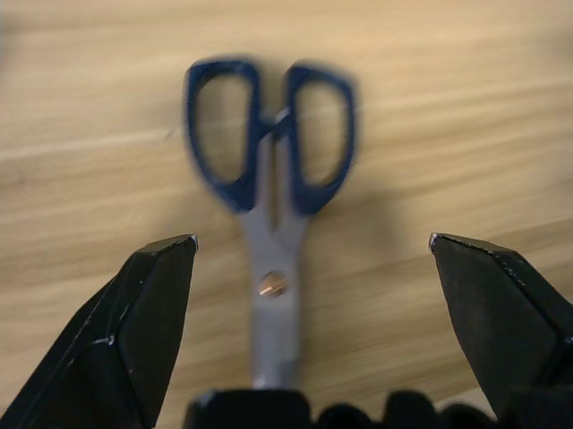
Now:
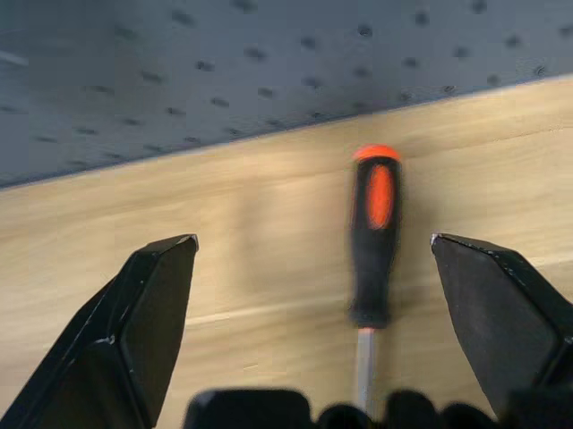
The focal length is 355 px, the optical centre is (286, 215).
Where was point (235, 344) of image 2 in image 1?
out of view
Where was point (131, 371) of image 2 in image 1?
on the gripper
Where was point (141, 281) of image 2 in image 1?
on the gripper
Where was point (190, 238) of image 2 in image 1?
on the gripper
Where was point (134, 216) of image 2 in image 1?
out of view
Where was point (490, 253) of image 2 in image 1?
on the gripper
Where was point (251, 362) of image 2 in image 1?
out of view
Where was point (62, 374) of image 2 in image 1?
on the gripper
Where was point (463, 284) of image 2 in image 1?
on the gripper
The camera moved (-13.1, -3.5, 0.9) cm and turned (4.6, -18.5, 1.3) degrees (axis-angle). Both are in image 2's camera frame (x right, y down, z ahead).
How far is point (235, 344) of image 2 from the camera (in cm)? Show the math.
In image 1: out of view, so can't triangulate
Depth ≈ 17.7 cm
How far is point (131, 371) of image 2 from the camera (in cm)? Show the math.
In image 1: it moves with the camera, so can't triangulate
Depth ≈ 6.4 cm
